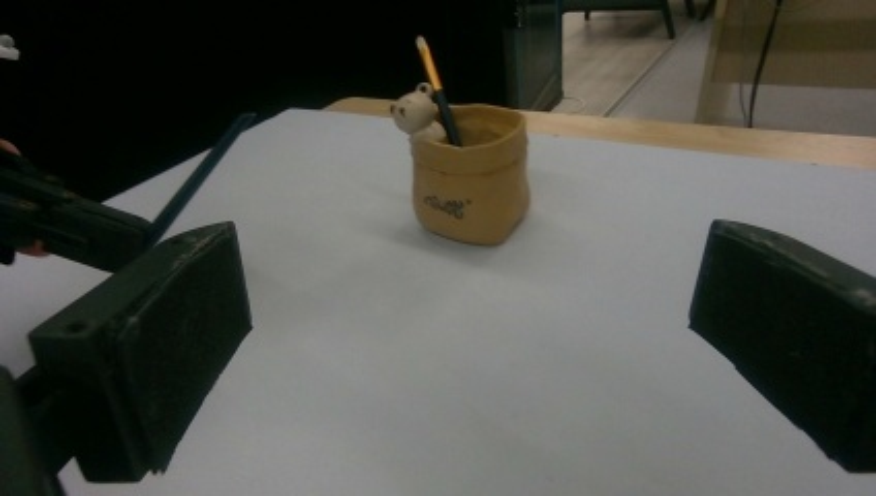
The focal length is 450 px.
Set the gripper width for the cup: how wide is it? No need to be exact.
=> 8 cm
